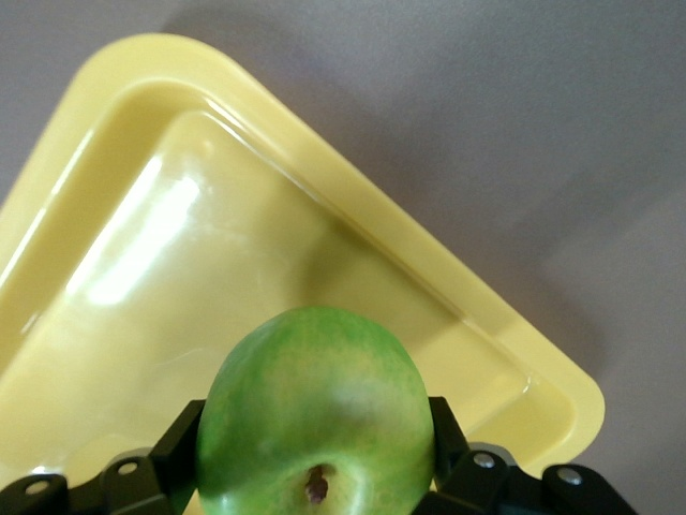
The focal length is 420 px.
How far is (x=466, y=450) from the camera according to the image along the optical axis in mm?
115

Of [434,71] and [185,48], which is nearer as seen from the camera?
[185,48]

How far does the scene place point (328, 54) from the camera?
15.0cm

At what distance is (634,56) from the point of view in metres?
0.152

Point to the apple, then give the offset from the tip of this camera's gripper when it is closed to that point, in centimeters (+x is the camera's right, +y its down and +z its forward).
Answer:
[317, 414], offset (0.3, -1.8, -5.1)

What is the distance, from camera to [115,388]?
0.215 metres

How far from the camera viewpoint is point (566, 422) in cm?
19.6

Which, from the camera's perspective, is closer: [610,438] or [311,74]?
[311,74]

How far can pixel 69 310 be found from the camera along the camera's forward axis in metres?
0.192

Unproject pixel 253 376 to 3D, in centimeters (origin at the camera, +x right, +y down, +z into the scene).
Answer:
(-2.7, 3.4, 12.0)

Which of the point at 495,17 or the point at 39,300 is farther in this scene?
the point at 39,300

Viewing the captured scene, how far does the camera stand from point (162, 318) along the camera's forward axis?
0.196 m

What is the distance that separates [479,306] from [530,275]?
4.7 centimetres

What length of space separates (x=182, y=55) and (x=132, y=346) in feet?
0.470

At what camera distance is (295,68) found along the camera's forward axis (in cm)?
15.1

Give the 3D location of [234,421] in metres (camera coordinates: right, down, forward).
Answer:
(-0.031, 0.045, 0.115)

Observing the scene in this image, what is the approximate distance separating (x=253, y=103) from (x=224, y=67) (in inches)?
0.51

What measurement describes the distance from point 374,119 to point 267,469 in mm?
125
